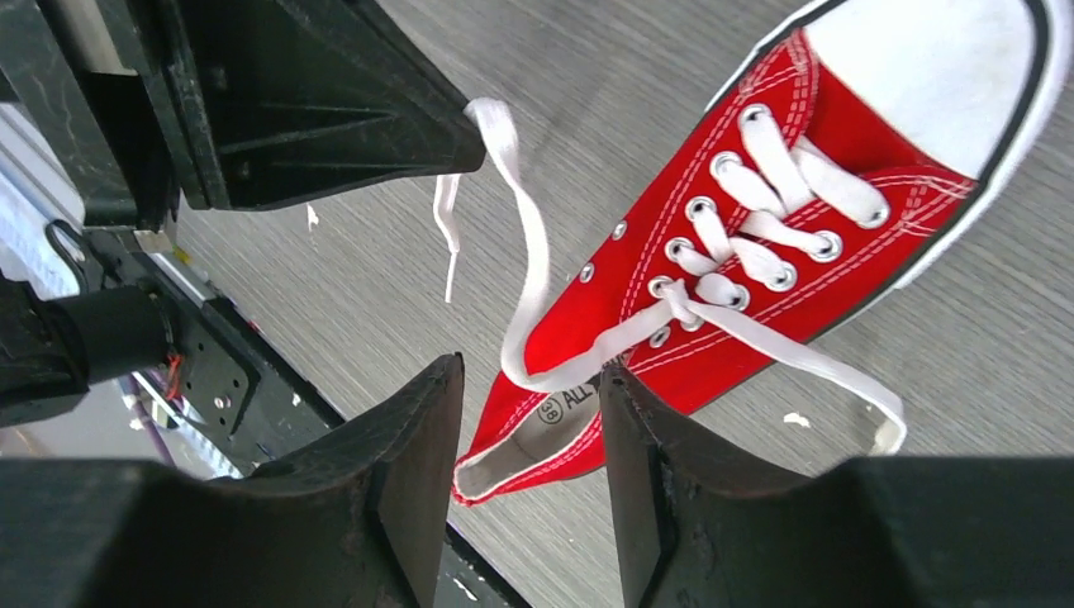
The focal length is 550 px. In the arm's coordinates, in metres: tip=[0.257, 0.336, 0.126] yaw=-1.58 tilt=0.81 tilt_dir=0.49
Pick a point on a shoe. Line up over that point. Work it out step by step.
Shoe: pixel (851, 152)
Where the gripper would land: (608, 321)
Error right in the picture ≈ 0.074 m
Error up in the picture ≈ 0.059 m
Picture right, in the arm's axes = (cos(yaw), sin(yaw)) = (cos(-1.58), sin(-1.58)) = (-0.009, -1.000)
Picture up, in the arm's axes = (-sin(yaw), cos(yaw)) = (1.000, -0.009)
Move = error right * picture right + error up * picture up = 0.074 * (-0.009, -1.000) + 0.059 * (1.000, -0.009) = (0.058, -0.075) m
Goal = tip + move = (0.257, 0.336) + (0.058, -0.075) = (0.315, 0.261) m
Distance to move = sqrt(0.058^2 + (-0.075)^2) = 0.095 m
Lined up to begin with (within 0.02 m)? 0.095 >= 0.02, so no
